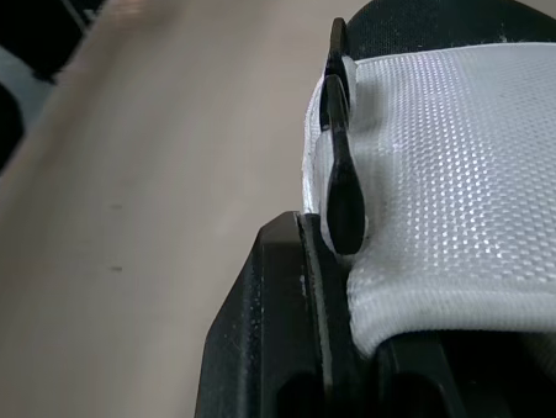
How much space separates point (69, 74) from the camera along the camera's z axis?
0.256 meters

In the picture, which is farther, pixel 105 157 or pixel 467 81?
pixel 105 157

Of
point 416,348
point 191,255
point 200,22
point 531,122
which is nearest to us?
point 416,348

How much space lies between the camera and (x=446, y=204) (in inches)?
2.71

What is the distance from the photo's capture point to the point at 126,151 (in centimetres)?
20.9

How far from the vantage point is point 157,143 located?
20.9 cm

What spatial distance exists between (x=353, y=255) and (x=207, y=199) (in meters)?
0.123

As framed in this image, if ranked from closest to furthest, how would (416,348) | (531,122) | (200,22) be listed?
(416,348), (531,122), (200,22)

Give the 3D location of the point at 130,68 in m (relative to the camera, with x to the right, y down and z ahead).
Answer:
(-0.078, -0.074, 0.250)

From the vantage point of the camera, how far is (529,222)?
0.215 feet

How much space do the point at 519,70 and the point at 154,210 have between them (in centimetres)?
13.3

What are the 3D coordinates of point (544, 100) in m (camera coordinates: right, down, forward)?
(0.051, -0.021, 0.090)

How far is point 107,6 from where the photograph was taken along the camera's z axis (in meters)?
0.298

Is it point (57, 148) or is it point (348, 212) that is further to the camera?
point (57, 148)

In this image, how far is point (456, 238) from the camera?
0.065 metres

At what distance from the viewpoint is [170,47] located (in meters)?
0.257

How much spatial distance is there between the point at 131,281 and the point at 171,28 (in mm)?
164

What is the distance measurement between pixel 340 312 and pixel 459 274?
0.052 feet

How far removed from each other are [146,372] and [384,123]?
0.336ft

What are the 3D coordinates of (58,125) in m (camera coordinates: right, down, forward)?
(-0.105, -0.040, 0.229)

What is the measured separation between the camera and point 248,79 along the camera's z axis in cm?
22.8

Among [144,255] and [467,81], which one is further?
[144,255]

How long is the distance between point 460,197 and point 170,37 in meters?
0.232
